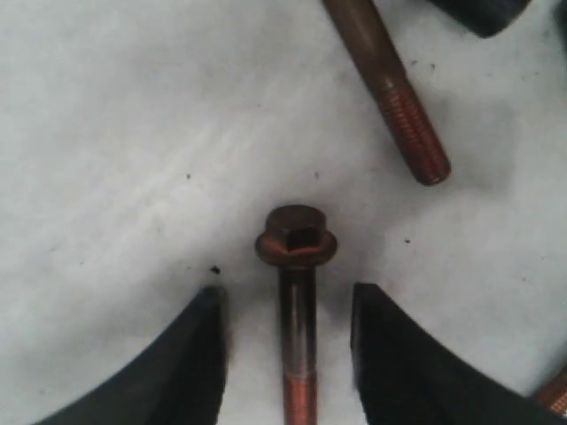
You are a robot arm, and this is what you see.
[request] Checking: how far is the white cloth at pixel (116, 132) from my camera right now in mm? Use a full sentence.
[reply] The camera's distance to the white cloth at pixel (116, 132) comes out to 100 mm.
[request] Would you say the spot at pixel (534, 288) or the bolt at pixel (298, 306) is farther from the camera? Use a full sentence.
[reply] From the camera's viewpoint, the farther of the spot at pixel (534, 288) and the bolt at pixel (298, 306) is the spot at pixel (534, 288).
[request] Checking: how far is the spot at pixel (409, 88) from my camera right now in mm? Use a full sentence.
[reply] The distance from the camera to the spot at pixel (409, 88) is 104 mm.
[request] Distance from the spot at pixel (278, 198) to the bolt at pixel (298, 306) in mm? Use a full sentence.
[reply] The bolt at pixel (298, 306) and the spot at pixel (278, 198) are 28 mm apart.
[request] how much further back is the spot at pixel (438, 277) compared to the spot at pixel (314, 245)
Measure in mm. Use a full sentence.
[reply] The spot at pixel (438, 277) is farther from the camera than the spot at pixel (314, 245) by 23 mm.
